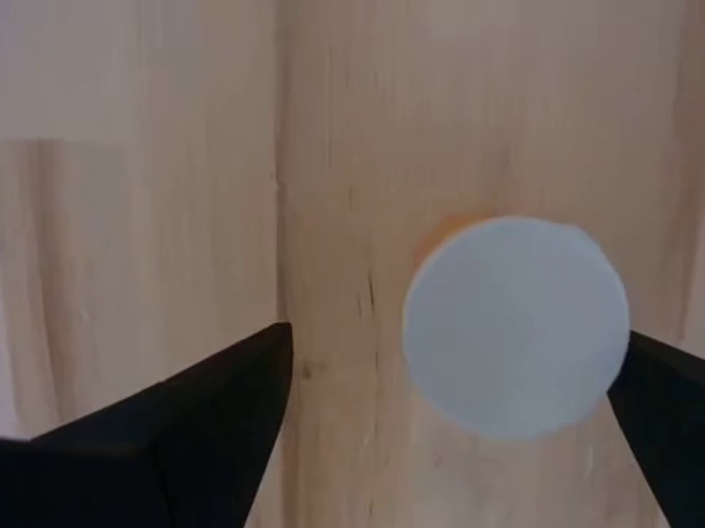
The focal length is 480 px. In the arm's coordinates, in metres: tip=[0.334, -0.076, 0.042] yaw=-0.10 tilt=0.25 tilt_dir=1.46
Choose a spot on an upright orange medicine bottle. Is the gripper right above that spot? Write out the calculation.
Upright orange medicine bottle: pixel (517, 326)
Spot straight below the gripper: (456, 351)
Gap right in the picture ≈ 0.010 m
Gap up in the picture ≈ 0.009 m
Picture right, in the arm's axes = (cos(yaw), sin(yaw)) = (cos(-0.10), sin(-0.10)) = (0.995, -0.100)
Picture up, in the arm's axes = (-sin(yaw), cos(yaw)) = (0.100, 0.995)
Move = gap right × picture right + gap up × picture up = 0.010 × (0.995, -0.100) + 0.009 × (0.100, 0.995) = (0.011, 0.008) m
Target = tip + move = (0.334, -0.076) + (0.011, 0.008) = (0.345, -0.068) m
Length of the move = √(0.011² + 0.008²) = 0.014 m
Lined up (within 0.02 m)? 0.014 < 0.02, so yes
